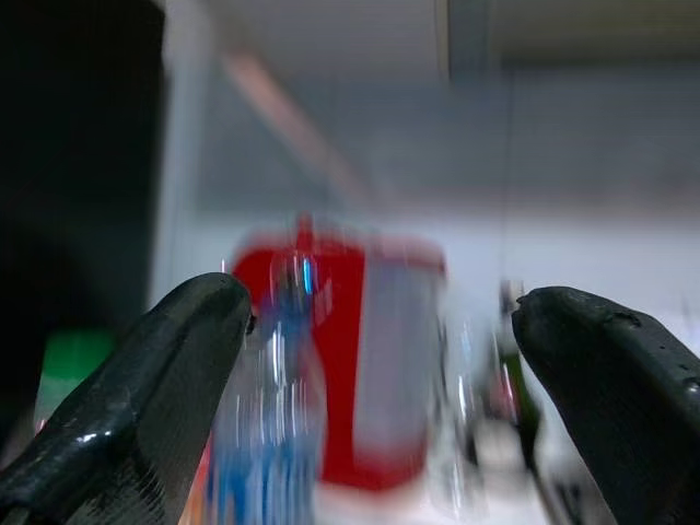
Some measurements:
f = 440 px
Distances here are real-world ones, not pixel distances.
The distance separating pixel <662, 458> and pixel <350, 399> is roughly 0.424 m.
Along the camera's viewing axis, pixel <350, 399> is 0.465 m out.
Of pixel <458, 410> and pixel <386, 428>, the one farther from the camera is pixel <458, 410>.
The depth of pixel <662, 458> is 0.061 m.
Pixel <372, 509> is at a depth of 0.425 m.
